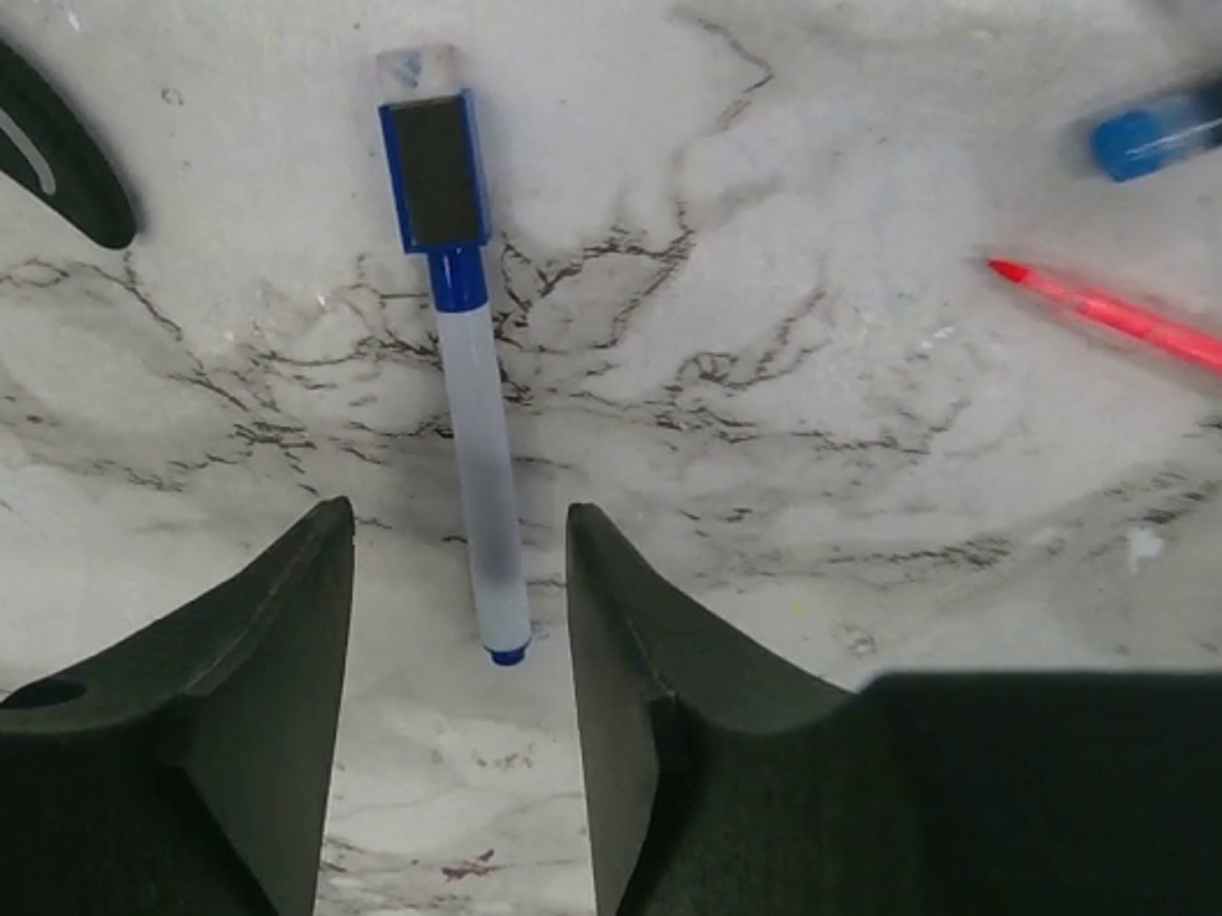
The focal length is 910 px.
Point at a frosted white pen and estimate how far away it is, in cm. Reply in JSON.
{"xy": [430, 107], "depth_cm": 13.2}
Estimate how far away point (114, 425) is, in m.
0.170
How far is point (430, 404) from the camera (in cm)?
16.2
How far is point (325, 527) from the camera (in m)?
0.130
